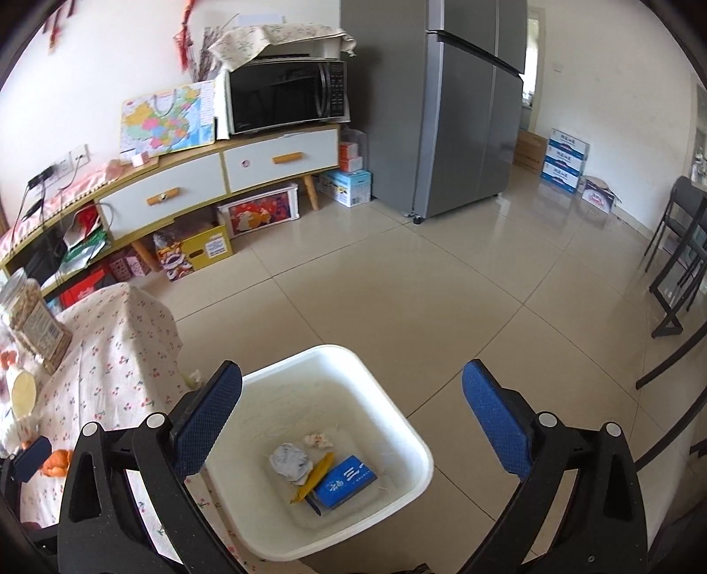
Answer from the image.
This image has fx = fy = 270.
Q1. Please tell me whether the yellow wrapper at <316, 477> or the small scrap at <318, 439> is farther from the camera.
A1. small scrap

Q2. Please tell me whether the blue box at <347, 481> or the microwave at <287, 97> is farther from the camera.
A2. microwave

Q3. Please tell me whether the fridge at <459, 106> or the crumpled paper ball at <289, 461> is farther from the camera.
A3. fridge

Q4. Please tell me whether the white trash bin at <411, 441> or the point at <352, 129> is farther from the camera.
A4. point at <352, 129>

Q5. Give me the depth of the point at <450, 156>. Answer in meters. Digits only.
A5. 0.965

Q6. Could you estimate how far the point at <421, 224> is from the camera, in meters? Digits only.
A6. 1.142

